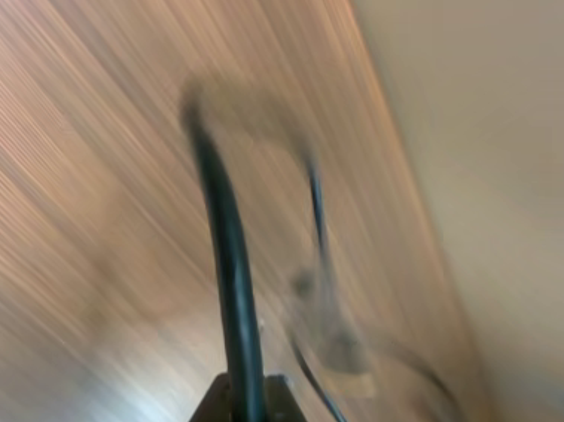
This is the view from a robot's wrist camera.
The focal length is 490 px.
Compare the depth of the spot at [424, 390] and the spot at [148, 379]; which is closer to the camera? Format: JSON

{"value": "spot at [148, 379]"}

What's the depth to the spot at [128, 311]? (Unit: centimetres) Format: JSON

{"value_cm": 35.2}

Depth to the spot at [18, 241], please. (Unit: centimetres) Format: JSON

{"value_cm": 29.5}

